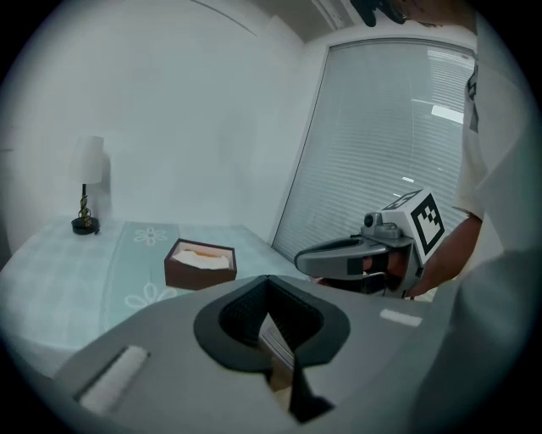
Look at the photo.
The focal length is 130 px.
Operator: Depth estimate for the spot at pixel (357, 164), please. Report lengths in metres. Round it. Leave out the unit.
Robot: 0.50
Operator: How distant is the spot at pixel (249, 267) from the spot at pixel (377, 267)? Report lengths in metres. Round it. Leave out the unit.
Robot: 0.48
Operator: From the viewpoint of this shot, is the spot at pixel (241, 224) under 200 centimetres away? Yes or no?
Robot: yes
